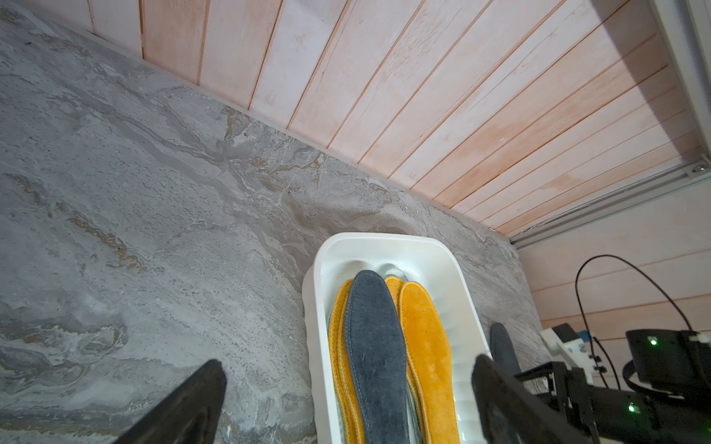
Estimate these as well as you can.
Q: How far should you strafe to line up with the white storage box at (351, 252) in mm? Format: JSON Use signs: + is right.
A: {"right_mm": 3}
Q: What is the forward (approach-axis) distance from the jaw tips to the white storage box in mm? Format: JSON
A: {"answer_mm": 207}
